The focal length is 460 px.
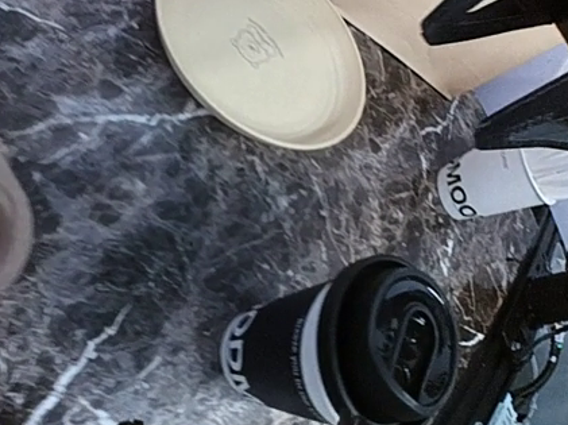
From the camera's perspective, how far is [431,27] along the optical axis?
0.20m

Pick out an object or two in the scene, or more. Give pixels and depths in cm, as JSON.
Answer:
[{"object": "cup", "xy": [344, 343], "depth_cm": 18.7}]

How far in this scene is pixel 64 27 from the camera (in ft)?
0.88

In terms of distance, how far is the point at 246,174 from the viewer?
327mm

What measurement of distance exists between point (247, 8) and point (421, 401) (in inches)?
12.82

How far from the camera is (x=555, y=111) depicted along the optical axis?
0.15m

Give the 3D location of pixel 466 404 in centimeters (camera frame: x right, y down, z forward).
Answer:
(18.8, 19.3, 42.0)

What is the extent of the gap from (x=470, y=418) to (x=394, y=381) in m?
0.32

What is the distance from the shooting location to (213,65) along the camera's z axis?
1.075ft

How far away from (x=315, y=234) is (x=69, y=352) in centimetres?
19.8

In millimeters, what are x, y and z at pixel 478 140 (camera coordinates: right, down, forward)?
(80, -28, 178)

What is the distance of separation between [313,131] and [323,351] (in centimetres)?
21.8

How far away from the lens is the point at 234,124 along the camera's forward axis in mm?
297

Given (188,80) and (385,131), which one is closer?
(188,80)

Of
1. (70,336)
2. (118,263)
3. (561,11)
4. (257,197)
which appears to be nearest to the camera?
(561,11)

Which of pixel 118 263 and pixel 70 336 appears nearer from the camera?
pixel 70 336

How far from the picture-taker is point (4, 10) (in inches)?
9.57

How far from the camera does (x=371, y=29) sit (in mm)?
469
